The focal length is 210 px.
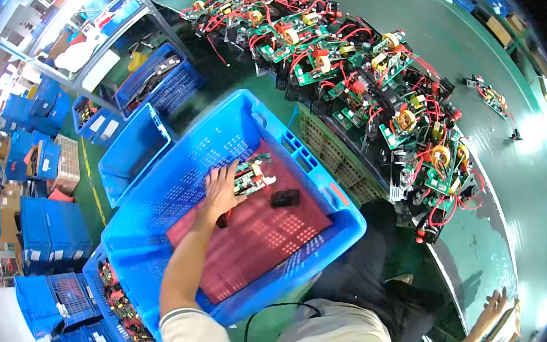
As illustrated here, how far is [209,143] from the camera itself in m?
0.499

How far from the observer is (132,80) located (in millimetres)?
1202

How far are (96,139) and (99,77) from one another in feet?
1.881

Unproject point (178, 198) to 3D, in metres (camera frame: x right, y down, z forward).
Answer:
(-0.294, 0.081, 0.588)

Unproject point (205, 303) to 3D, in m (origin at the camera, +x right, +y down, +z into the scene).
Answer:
(-0.240, 0.468, 0.594)

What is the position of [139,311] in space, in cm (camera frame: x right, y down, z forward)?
(-35.5, 36.8, 36.8)

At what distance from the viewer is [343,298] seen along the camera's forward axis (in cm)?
45.1

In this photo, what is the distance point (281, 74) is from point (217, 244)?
561 millimetres

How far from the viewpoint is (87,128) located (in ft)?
3.462

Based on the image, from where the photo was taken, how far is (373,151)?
0.363m

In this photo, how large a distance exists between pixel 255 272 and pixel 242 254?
75 millimetres

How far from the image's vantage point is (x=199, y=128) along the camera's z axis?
436mm

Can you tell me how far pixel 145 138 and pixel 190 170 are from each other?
0.908 metres

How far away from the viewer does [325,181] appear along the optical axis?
14.23 inches

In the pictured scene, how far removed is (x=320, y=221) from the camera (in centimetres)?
61.8

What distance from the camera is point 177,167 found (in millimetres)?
491
